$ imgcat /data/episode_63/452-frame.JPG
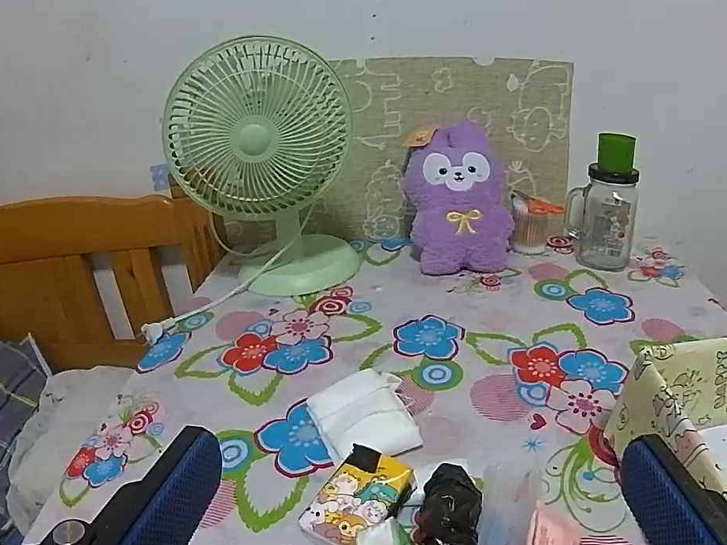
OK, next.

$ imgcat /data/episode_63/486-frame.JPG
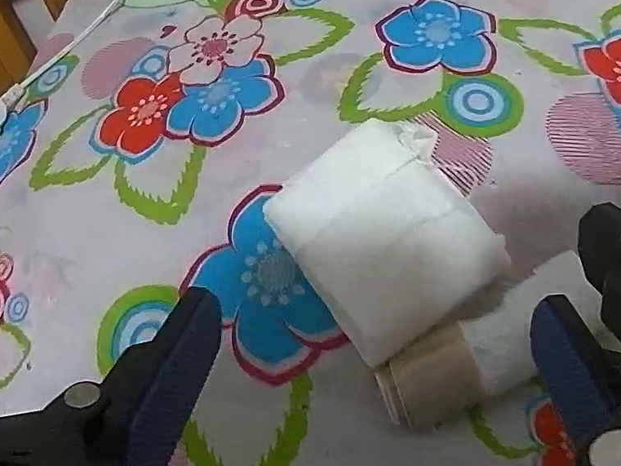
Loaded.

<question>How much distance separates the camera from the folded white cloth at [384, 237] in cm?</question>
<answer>19.0</answer>
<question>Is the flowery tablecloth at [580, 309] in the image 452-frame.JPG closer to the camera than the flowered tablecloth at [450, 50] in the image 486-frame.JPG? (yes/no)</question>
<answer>No.</answer>
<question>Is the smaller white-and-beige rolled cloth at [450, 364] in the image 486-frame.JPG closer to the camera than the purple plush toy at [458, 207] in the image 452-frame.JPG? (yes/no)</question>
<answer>Yes.</answer>
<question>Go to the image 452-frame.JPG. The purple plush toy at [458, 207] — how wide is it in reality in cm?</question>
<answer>14.3</answer>
